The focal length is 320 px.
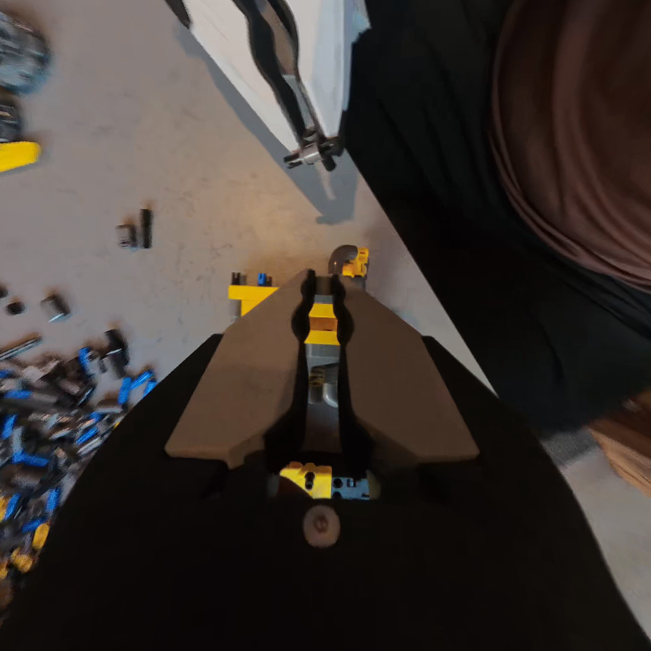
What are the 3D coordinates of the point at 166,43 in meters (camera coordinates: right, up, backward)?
(-0.092, 0.164, -0.174)

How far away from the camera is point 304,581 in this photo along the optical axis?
0.047 m

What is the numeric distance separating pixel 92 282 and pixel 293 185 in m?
0.139

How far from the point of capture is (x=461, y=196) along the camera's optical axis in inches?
12.04

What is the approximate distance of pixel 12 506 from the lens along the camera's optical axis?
213 mm

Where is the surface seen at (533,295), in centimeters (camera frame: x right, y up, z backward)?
(20.9, 3.1, -31.5)

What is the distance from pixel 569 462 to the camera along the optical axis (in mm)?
959

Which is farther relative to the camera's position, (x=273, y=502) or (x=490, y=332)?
(x=490, y=332)

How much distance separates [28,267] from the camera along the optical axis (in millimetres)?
194

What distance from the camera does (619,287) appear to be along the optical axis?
29.0 cm

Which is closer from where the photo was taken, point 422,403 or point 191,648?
point 191,648

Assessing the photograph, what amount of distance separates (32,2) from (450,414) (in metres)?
0.299

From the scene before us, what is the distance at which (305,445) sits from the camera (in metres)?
0.213

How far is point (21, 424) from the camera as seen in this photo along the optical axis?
20.7 cm

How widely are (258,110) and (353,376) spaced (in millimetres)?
110

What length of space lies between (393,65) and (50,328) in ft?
1.073

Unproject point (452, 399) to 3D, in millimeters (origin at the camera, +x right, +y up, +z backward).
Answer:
(30, -17, -77)

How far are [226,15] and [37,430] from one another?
255mm

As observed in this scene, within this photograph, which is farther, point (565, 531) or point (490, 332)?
point (490, 332)

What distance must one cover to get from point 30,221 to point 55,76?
0.086 m

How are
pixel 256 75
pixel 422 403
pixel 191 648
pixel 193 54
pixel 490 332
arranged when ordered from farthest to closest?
pixel 490 332 > pixel 193 54 > pixel 256 75 > pixel 422 403 > pixel 191 648

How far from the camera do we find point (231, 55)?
11.0cm

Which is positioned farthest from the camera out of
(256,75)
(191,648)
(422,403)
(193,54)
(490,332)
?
(490,332)
